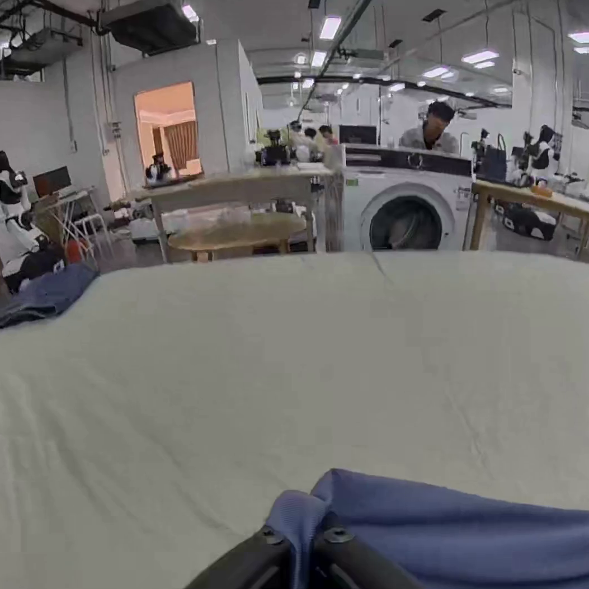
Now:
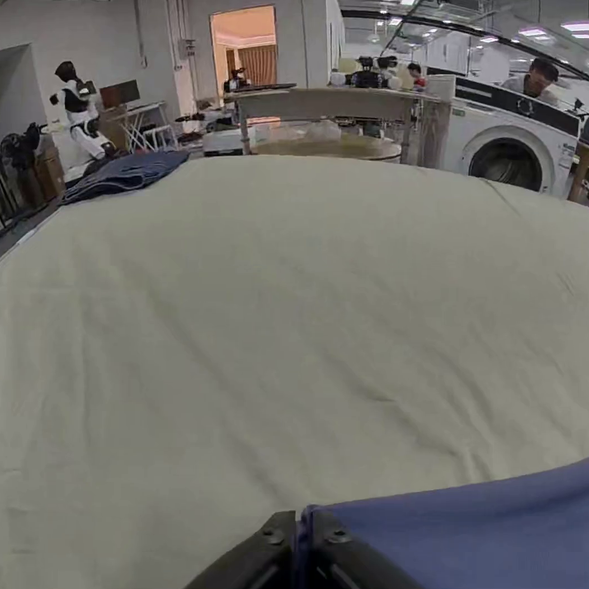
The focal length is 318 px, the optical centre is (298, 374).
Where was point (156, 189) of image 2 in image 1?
[70, 314]
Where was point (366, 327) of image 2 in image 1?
[219, 455]
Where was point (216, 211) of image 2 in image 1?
[114, 343]
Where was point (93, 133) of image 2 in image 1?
[27, 226]
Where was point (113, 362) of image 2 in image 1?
[39, 499]
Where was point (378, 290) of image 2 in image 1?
[234, 415]
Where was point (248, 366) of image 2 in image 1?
[129, 500]
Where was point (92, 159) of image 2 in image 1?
[27, 252]
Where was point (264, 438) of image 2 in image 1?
[141, 555]
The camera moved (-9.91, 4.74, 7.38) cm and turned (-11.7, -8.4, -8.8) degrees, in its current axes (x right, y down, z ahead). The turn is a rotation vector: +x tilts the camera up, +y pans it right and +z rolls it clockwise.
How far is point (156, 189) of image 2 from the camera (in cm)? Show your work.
Same point in image 1: (70, 314)
Lens distortion: too large to triangulate
Estimated depth: about 52.1 cm
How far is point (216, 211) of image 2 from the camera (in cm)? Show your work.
Same point in image 1: (114, 343)
Lens distortion: too large to triangulate
Estimated depth: about 42.2 cm
